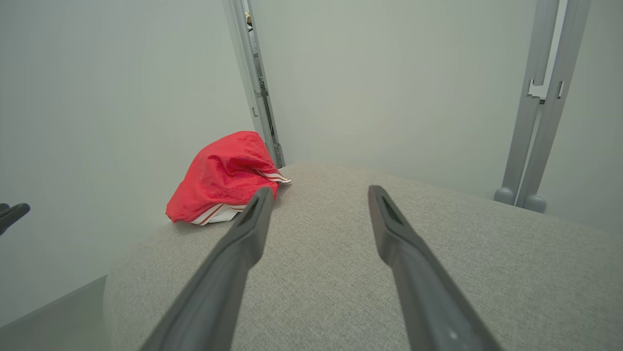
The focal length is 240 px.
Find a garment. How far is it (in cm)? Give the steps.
Position in the image: (232, 169)
Endpoints: (166, 208), (270, 157)
Apparent size = √((270 − 166)² + (208 − 157)²) = 116 px
True size ≈ 20.5 cm
Depth = focal length × true size / apparent size = 240 × 20.5 / 116 = 42.4 cm
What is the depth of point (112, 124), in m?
0.680
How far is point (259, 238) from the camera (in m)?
0.088
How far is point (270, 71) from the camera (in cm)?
111.2
